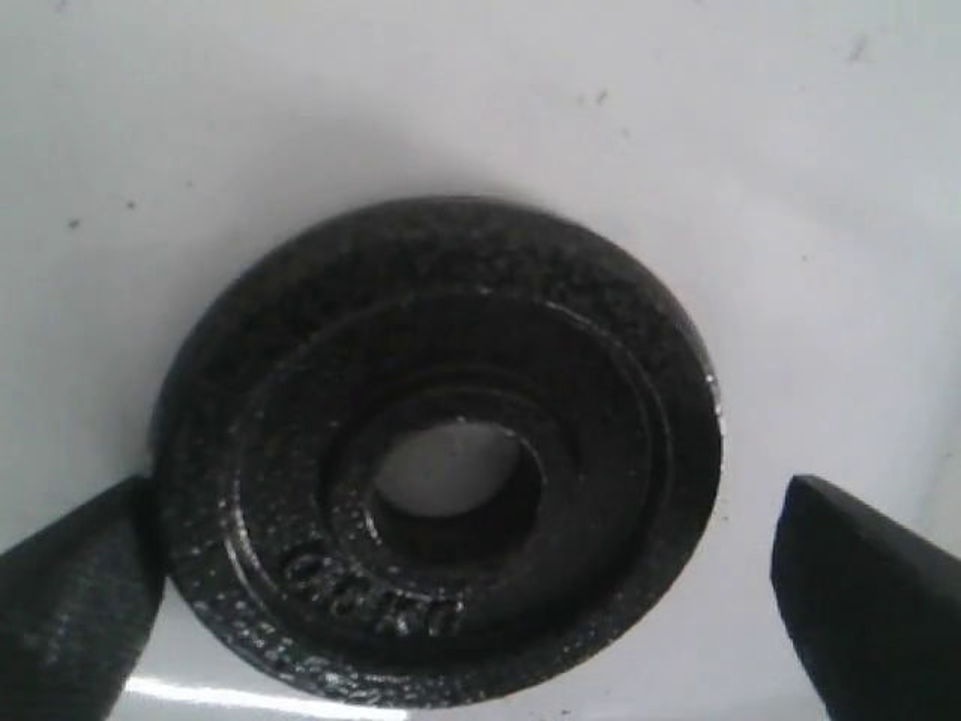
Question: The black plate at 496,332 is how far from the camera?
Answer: About 114 mm

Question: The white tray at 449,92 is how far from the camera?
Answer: About 111 mm

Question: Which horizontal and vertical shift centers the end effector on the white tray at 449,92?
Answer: Left 4 mm, up 66 mm

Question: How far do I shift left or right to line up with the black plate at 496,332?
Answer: Right 3 mm

